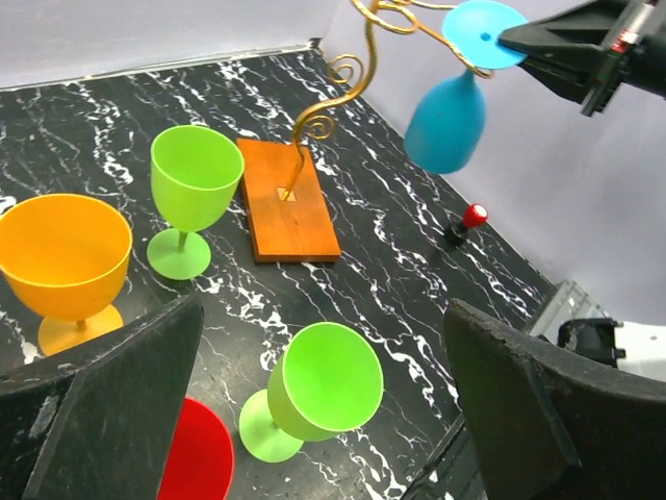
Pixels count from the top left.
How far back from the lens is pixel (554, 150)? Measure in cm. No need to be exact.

70 cm

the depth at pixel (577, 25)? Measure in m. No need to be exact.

0.31 m

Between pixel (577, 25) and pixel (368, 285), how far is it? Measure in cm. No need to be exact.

38 cm

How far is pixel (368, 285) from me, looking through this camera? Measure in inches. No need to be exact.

23 in

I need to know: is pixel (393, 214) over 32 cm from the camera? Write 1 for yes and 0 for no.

1

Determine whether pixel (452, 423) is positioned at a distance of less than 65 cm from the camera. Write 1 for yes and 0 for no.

1

